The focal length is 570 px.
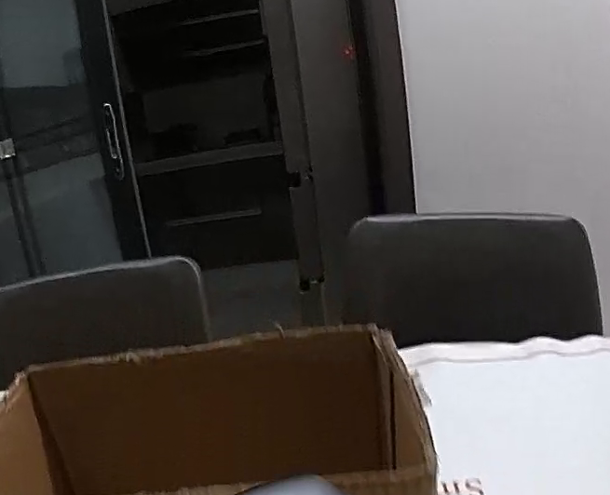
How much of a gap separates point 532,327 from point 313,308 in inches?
41.69

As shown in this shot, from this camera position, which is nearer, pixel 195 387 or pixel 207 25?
pixel 195 387

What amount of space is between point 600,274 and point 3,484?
1559 millimetres

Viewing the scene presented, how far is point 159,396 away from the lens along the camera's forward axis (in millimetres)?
334

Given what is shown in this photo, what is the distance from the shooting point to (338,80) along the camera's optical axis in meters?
1.575

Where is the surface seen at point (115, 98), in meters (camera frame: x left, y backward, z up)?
(0.492, -1.470, 0.429)

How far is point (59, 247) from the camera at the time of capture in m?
1.600

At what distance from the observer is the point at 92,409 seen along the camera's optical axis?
1.097ft

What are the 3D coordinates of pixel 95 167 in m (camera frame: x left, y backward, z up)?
(0.571, -1.530, 0.250)

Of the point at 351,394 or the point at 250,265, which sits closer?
the point at 351,394

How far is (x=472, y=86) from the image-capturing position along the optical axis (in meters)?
1.355

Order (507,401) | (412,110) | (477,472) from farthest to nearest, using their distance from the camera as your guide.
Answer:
(412,110)
(507,401)
(477,472)

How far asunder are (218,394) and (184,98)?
10.625ft

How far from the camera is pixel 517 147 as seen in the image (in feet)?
4.559

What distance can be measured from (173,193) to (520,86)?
2398mm

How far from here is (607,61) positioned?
1.319 m

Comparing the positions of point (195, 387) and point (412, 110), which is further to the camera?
point (412, 110)

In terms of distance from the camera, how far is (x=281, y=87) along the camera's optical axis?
1.606m

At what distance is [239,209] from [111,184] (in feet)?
6.146

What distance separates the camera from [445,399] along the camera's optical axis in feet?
1.737

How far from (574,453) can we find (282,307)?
242.2 centimetres

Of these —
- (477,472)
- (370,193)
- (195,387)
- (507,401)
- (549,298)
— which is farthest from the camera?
(370,193)

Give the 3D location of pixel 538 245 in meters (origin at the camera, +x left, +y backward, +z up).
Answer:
(-0.337, -0.793, 0.019)
